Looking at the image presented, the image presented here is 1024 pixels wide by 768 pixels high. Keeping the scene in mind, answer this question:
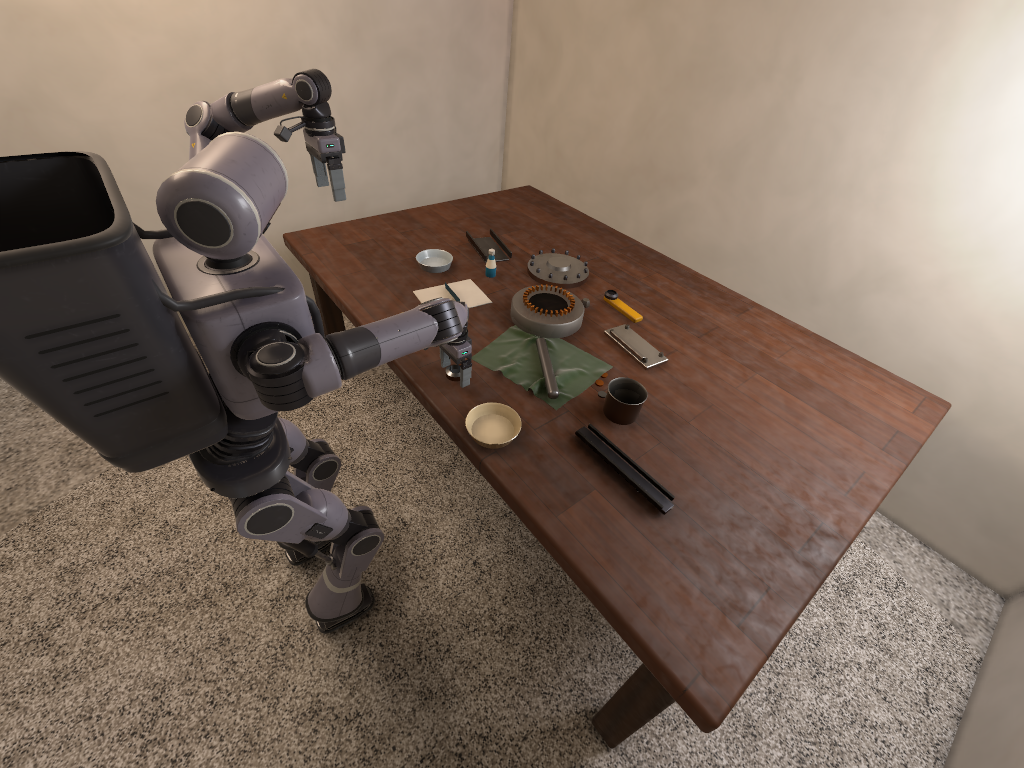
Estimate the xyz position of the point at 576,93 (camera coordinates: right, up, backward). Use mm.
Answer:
(354, 1593, -2457)

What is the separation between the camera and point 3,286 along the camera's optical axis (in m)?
0.516

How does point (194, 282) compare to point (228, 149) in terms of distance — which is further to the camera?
point (194, 282)

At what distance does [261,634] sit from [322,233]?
155.2 centimetres

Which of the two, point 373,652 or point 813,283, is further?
point 813,283

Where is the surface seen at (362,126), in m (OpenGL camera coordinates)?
(-0.813, 1.401, -2.438)

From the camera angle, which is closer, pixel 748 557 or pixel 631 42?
pixel 748 557

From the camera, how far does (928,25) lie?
4.520 ft

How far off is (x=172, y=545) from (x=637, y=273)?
2.106 metres

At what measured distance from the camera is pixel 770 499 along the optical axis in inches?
43.93

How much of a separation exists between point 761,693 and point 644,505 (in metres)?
0.960

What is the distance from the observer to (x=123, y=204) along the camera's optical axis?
2.032ft

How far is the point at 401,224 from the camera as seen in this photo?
2.082 meters

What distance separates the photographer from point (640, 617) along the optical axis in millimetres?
881

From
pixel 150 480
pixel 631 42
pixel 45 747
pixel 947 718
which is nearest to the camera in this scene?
pixel 45 747

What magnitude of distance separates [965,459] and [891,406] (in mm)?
641

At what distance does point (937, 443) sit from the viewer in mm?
1761

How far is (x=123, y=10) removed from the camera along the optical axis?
1.687m

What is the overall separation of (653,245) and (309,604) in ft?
7.418

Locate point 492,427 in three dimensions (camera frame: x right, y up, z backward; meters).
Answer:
(-0.052, -0.117, -1.205)

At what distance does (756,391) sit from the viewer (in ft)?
4.650

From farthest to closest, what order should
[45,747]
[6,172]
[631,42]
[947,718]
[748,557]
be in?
[631,42] > [947,718] > [45,747] > [748,557] > [6,172]

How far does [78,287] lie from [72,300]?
2.0cm
